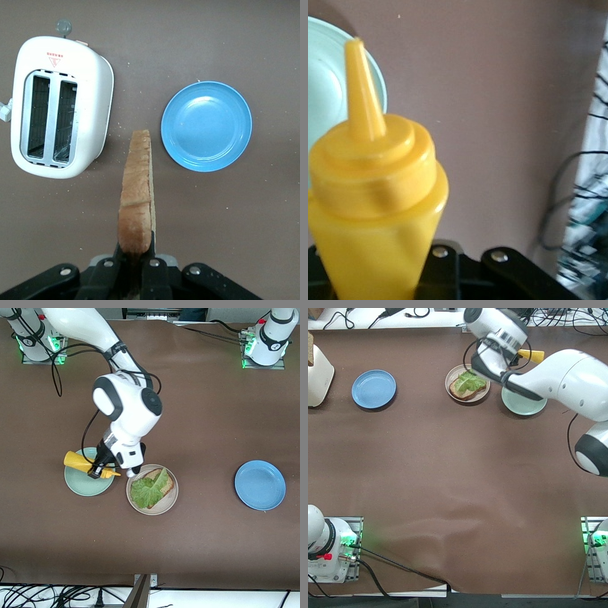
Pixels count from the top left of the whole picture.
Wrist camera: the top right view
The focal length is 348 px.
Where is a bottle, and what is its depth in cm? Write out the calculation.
Pixel: (374, 196)
Opposite edges: (308, 162), (444, 206)
Span in the image = √((444 - 308)² + (206 - 162)²) = 143 px
Actual span ≈ 4.1 cm
Distance from the camera = focal length · actual span / span in the image = 348 · 4.1 / 143 = 10.0 cm
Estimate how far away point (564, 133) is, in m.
0.550
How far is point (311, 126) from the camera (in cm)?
35.2
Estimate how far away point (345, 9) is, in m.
0.308
